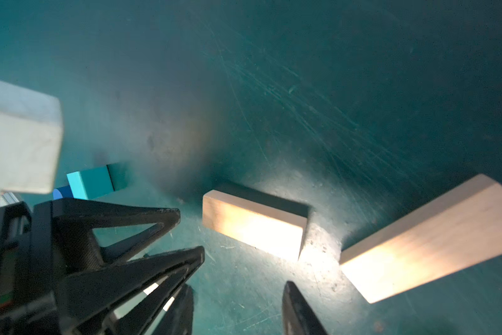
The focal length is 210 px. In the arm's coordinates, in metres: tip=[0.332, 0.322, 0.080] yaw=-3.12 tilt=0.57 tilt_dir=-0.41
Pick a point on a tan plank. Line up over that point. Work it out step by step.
Tan plank: at (475, 223)
Going straight down, the gripper lands at: (270, 238)
Error right in the picture ≈ 0.089 m
Error up in the picture ≈ 0.031 m
Picture right, in the arm's axes = (cos(yaw), sin(yaw)) = (cos(-3.12), sin(-3.12)) = (-1.000, -0.022)
Picture up, in the arm's axes = (-sin(yaw), cos(yaw)) = (0.022, -1.000)
Move = error right * picture right + error up * picture up = 0.089 * (-1.000, -0.022) + 0.031 * (0.022, -1.000) = (-0.088, -0.033) m
Target = tip + move = (0.332, 0.322) + (-0.088, -0.033) = (0.244, 0.289) m
Length of the move = sqrt((-0.088)^2 + (-0.033)^2) = 0.094 m
Lined up to begin with (within 0.02 m)? 0.094 >= 0.02, so no
